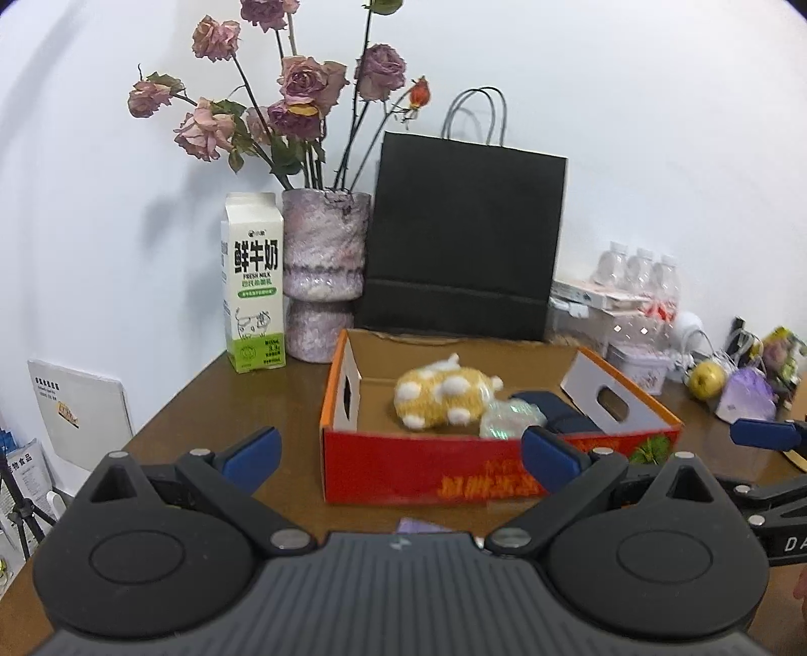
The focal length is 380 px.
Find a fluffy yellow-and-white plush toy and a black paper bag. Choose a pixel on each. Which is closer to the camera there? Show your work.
Fluffy yellow-and-white plush toy: at (441, 392), depth ≈ 35.4 cm
Black paper bag: at (463, 231), depth ≈ 47.9 cm
Depths: 35.4 < 47.9
Closer: fluffy yellow-and-white plush toy
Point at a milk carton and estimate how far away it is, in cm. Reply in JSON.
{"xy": [253, 226], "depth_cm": 42.8}
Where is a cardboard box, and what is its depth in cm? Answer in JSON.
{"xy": [373, 461], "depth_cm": 25.5}
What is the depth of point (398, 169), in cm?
45.9
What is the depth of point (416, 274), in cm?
49.7
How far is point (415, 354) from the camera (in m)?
0.476
